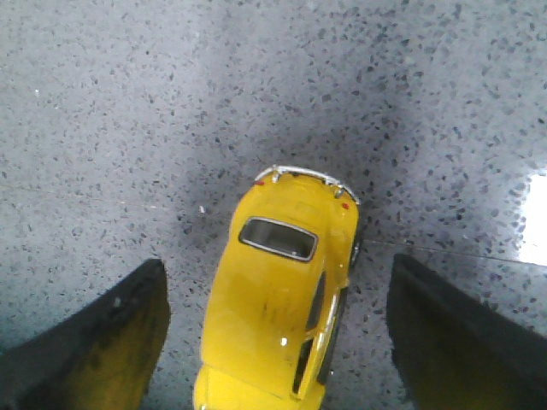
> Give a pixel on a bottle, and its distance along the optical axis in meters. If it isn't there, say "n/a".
n/a
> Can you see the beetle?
Yes
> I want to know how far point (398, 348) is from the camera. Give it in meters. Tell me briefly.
Along the camera's viewing axis, point (398, 348) is 0.10 m out.
